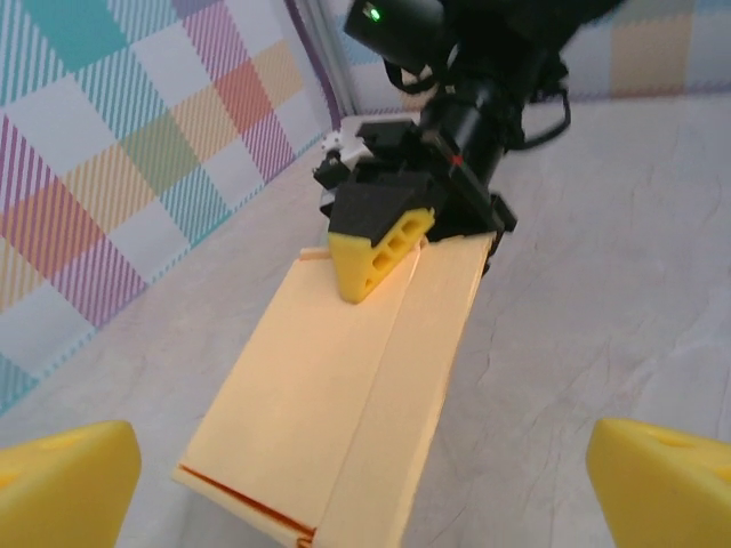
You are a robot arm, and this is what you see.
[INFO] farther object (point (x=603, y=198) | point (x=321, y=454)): point (x=603, y=198)
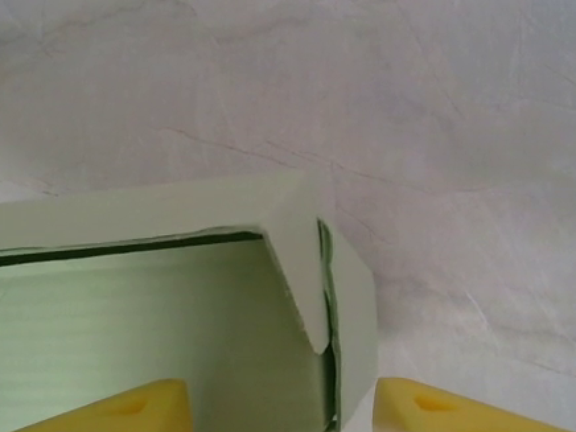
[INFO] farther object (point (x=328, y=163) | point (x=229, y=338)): point (x=328, y=163)
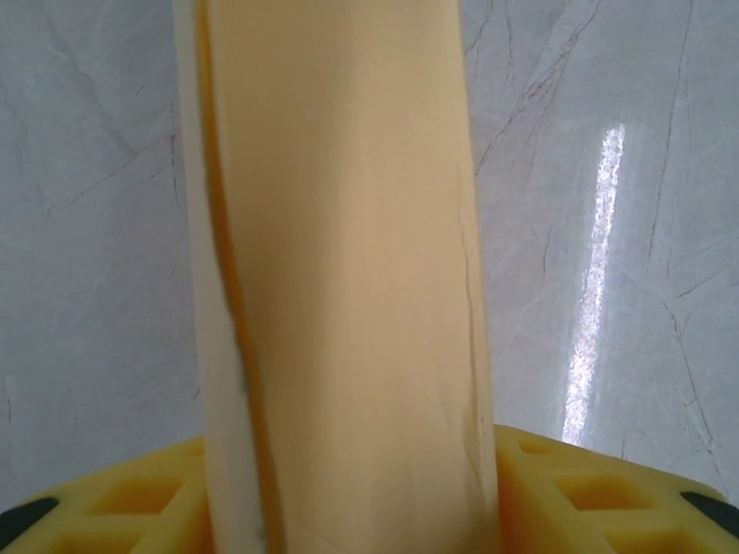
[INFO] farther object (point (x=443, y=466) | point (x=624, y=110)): point (x=624, y=110)
